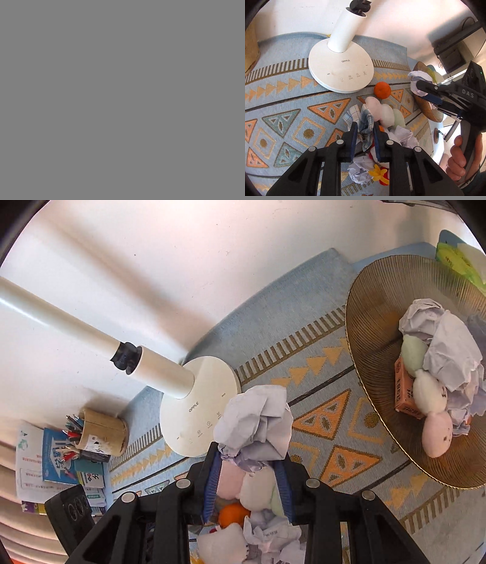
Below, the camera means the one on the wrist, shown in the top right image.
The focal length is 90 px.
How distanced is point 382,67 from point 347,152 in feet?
0.864

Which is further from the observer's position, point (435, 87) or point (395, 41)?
point (395, 41)

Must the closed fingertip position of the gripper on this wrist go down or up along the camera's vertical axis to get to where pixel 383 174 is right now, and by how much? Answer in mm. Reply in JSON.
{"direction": "down", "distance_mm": 71}

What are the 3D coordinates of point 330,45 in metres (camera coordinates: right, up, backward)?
(-0.074, 0.120, -0.167)

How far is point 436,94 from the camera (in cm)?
11.7

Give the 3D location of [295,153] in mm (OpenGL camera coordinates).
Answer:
(-114, -87, -101)

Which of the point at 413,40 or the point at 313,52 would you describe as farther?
the point at 413,40

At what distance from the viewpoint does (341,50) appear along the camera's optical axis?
18.3 centimetres

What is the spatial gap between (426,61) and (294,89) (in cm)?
81.2

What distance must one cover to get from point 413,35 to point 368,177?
0.470m

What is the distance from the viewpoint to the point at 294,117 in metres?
0.120

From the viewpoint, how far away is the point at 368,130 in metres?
0.117

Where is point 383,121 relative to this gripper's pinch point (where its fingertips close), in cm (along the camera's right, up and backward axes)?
(3.8, -0.6, -4.6)

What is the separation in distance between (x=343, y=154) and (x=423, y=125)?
35.8 cm

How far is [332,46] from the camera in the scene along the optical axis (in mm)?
168

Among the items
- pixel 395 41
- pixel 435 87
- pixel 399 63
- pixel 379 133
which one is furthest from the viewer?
pixel 399 63

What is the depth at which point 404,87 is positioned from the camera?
0.307m

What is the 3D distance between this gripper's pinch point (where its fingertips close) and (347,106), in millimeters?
63

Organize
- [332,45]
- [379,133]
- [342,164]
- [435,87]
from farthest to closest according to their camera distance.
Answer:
[332,45] → [342,164] → [435,87] → [379,133]

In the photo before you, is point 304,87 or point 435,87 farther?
point 304,87

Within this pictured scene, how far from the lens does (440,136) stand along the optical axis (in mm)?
420

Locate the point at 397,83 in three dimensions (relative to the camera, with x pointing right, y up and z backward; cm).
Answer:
(10.9, 5.5, -29.1)

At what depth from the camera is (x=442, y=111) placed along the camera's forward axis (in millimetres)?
157

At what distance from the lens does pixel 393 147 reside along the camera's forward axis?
69 millimetres

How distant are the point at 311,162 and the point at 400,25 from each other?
1.244 ft

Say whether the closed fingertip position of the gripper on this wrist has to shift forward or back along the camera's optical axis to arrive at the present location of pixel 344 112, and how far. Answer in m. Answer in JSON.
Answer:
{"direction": "forward", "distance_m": 0.041}

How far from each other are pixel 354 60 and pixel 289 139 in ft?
0.688
